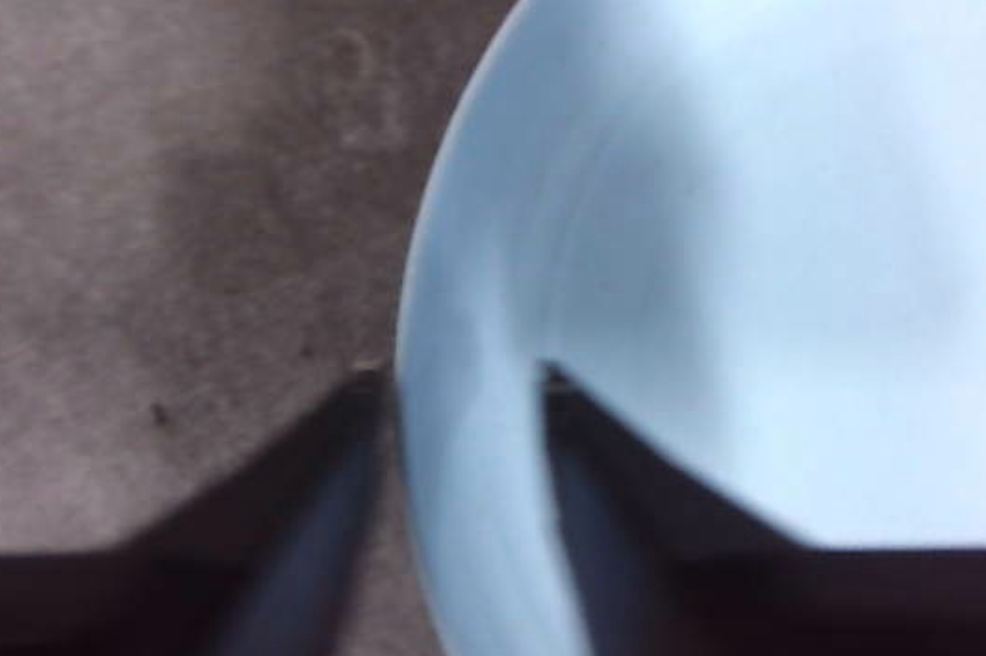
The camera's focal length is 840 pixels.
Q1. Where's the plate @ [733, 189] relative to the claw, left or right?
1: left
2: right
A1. 2

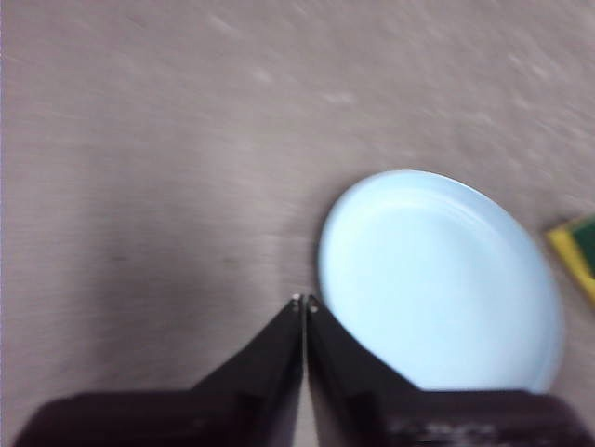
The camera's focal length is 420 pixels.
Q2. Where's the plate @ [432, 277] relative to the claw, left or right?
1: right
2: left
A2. 1

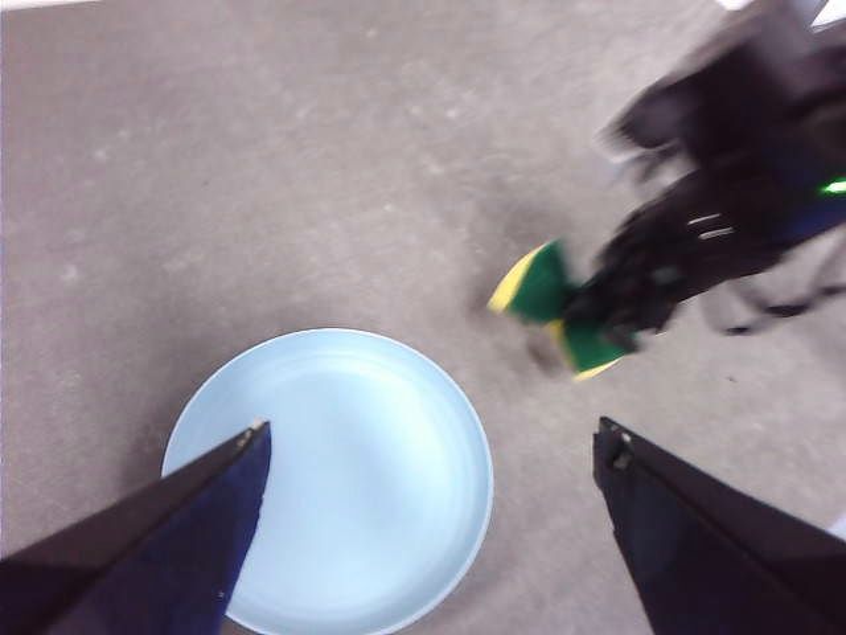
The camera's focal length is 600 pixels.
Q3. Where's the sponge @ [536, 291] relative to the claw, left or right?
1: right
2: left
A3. 1

